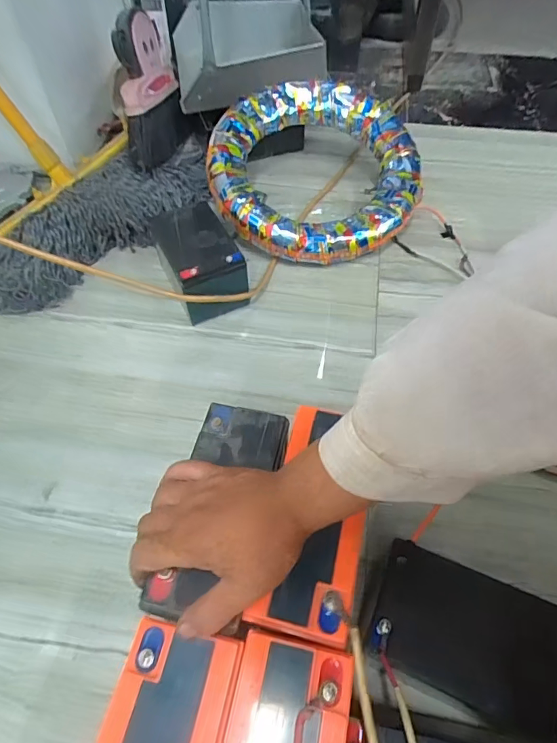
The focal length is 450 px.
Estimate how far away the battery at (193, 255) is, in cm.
72.5
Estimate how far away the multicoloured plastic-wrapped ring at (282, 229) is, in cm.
82.1
